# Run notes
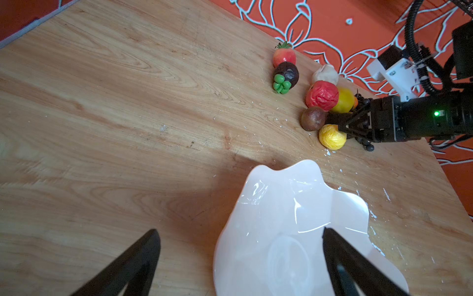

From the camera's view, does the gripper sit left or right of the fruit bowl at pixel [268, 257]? left
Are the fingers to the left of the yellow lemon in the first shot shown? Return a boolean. true
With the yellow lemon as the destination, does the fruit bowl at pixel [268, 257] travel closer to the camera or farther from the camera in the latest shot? farther
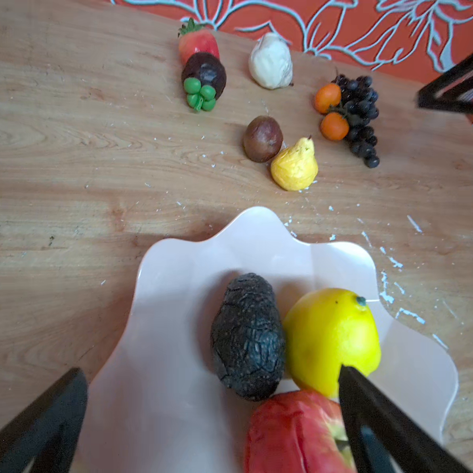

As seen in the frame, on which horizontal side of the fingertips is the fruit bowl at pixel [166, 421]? left
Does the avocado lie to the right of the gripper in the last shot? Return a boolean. true
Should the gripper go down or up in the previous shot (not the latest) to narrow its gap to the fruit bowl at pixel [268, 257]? down
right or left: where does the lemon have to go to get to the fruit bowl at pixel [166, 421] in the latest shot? left
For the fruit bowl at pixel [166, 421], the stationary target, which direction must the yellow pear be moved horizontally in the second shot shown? left
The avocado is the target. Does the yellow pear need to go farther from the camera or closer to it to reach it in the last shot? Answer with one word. closer
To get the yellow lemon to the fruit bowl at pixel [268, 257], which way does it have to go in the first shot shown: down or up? down
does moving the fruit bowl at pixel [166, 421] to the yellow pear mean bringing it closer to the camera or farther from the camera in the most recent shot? farther
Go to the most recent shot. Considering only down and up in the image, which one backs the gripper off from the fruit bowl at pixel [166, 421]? up
